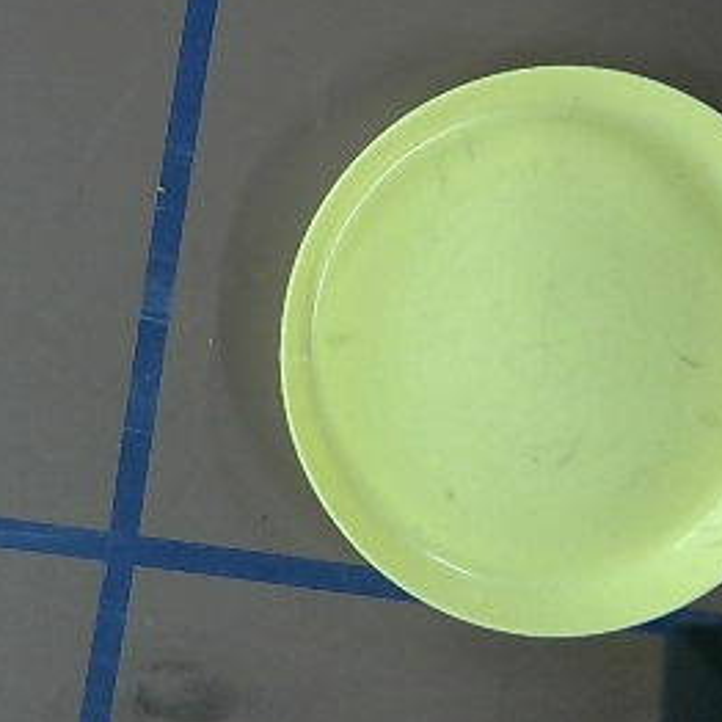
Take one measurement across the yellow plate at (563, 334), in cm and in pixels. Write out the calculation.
True span ≈ 18.5 cm
Opposite edges: (560, 67), (560, 635)
Span in the image = 635 − 67 = 568 px
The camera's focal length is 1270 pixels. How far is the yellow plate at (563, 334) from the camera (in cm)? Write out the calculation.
Depth = focal length × true span ÷ span in the image = 1270 × 18.5 ÷ 568 = 41.4 cm
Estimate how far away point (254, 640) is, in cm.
42.5
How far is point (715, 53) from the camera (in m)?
0.429
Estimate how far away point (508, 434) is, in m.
0.425
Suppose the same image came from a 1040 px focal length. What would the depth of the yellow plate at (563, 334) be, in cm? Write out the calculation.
Depth = focal length × true span ÷ span in the image = 1040 × 18.5 ÷ 568 = 33.9 cm
